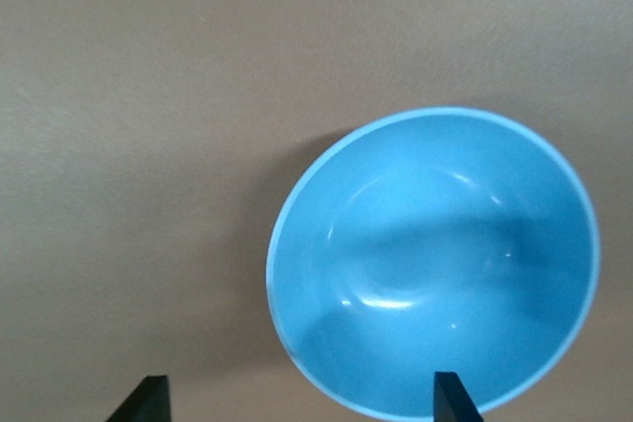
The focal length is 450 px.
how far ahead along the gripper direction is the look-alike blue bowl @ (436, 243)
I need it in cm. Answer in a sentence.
The remaining forward travel before the fingers are even with the look-alike blue bowl @ (436, 243) is 6.6 centimeters.
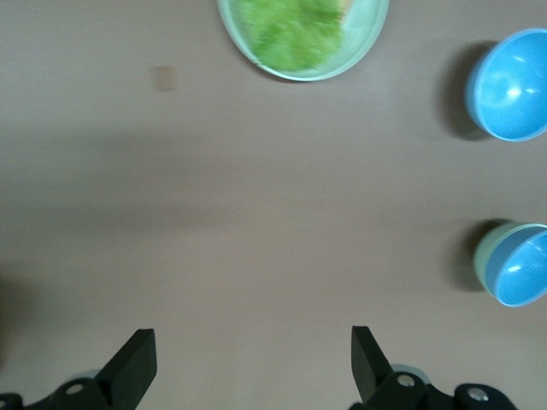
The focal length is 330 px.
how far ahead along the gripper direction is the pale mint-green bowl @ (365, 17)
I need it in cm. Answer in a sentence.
The remaining forward travel before the fingers are even with the pale mint-green bowl @ (365, 17) is 26.9 centimeters.
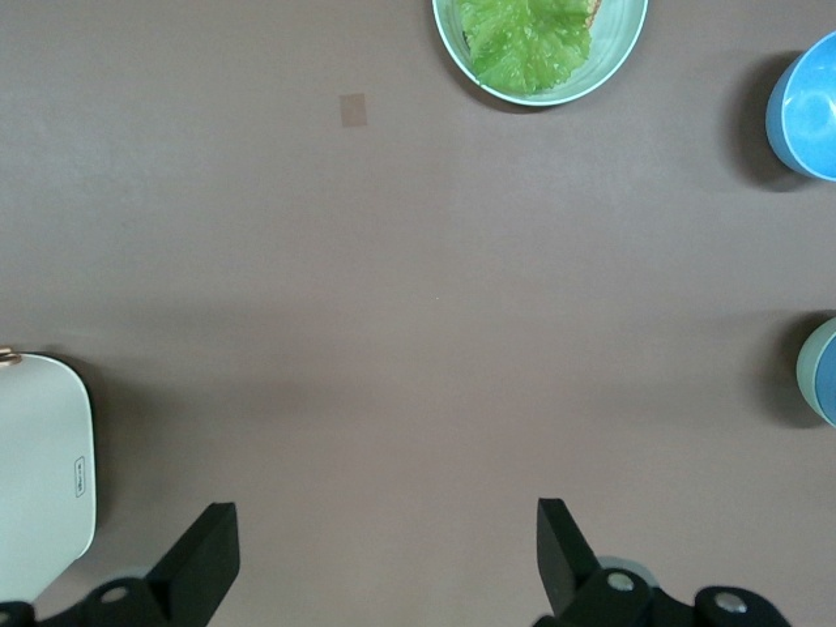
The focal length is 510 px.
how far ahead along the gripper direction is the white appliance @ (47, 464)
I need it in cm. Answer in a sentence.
The remaining forward travel before the fingers are even with the white appliance @ (47, 464) is 28.5 centimeters.
